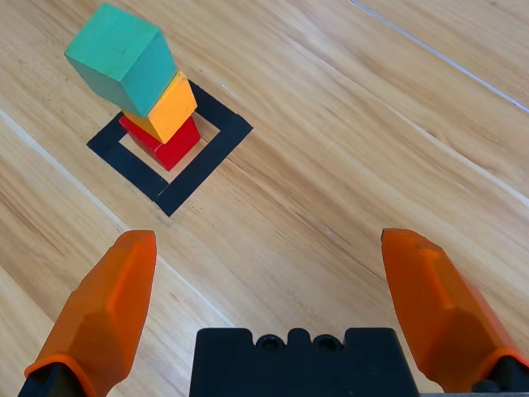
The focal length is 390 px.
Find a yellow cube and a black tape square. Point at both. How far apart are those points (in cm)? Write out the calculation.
Yellow cube: pixel (168, 108), depth ≈ 26.3 cm
Black tape square: pixel (217, 144), depth ≈ 32.9 cm
Offset across the image ≈ 2.9 cm
Depth offset = 32.9 − 26.3 = 6.6 cm
Straight-line distance = √(offset across the image² + depth offset²) = √(2.9² + 6.6²) = 7.2 cm
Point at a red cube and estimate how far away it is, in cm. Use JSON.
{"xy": [166, 148], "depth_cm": 29.7}
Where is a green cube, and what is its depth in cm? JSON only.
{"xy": [122, 58], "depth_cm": 21.2}
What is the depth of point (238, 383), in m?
0.072
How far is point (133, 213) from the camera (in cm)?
31.9
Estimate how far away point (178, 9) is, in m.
0.367
